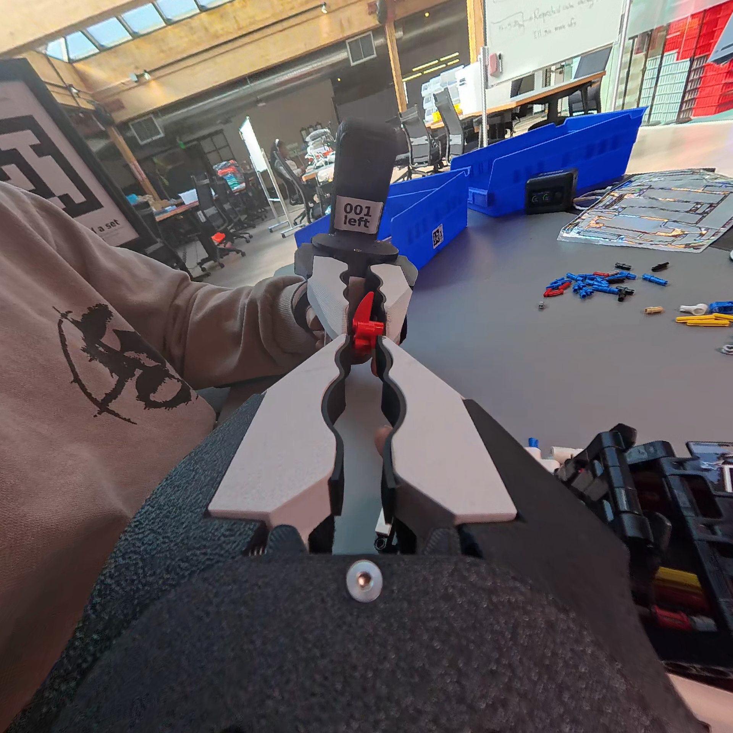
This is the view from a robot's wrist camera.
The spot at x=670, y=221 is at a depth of 15.3 in.
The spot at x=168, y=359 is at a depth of 14.8 in.
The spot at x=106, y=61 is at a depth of 190.8 in.
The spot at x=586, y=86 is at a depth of 107.5 in.
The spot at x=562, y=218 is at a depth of 20.5 in.
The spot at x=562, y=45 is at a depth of 86.3 in.
